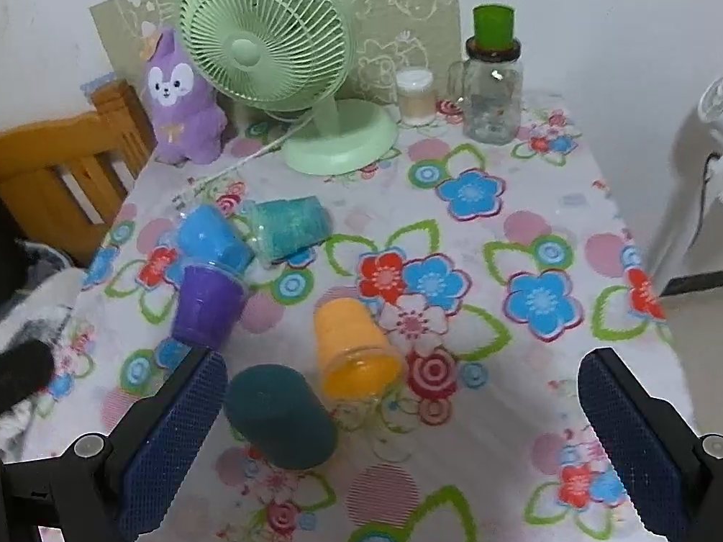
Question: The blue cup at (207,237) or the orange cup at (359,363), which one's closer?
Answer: orange cup

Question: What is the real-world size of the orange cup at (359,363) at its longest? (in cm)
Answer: 9

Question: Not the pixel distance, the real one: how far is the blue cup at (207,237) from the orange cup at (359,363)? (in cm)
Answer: 23

